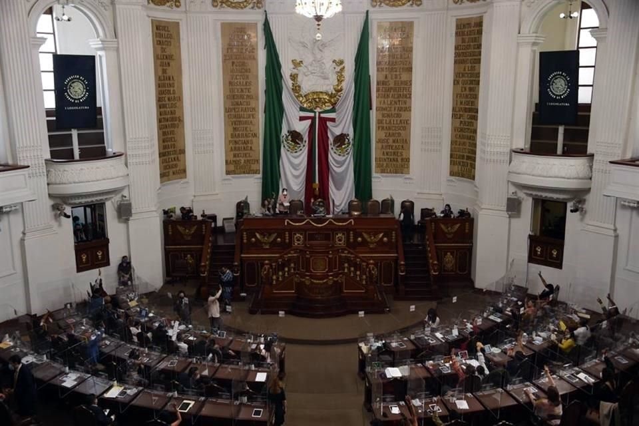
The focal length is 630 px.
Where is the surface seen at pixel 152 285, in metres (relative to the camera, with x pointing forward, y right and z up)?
(20.17, -5.33, -2.31)

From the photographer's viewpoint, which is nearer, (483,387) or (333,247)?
(483,387)

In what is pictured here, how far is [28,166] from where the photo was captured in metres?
16.6

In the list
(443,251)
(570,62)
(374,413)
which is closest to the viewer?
(374,413)

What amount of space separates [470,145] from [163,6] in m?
11.1

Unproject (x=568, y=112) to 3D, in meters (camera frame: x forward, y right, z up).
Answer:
(17.70, 6.97, 2.81)

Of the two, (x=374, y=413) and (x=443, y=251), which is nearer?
(x=374, y=413)

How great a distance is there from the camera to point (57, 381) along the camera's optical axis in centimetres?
1261

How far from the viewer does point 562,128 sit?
1877 cm

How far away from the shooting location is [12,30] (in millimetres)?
16438

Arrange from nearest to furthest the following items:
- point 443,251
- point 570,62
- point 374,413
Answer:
point 374,413
point 570,62
point 443,251

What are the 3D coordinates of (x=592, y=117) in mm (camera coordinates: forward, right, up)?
(17656, 7624, 2672)

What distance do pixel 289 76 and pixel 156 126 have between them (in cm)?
522

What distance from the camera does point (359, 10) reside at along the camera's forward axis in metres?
22.4

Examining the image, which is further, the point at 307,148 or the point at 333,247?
the point at 307,148

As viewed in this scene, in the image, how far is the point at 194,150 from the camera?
22.5 metres

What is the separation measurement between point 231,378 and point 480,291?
9.97m

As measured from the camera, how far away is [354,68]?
74.5 feet

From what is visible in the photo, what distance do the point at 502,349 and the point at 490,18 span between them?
10613 mm

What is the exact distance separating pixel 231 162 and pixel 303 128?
2.91 metres

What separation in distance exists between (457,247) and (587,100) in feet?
20.2

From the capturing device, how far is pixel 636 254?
16.5 m

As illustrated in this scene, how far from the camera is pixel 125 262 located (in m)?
19.4
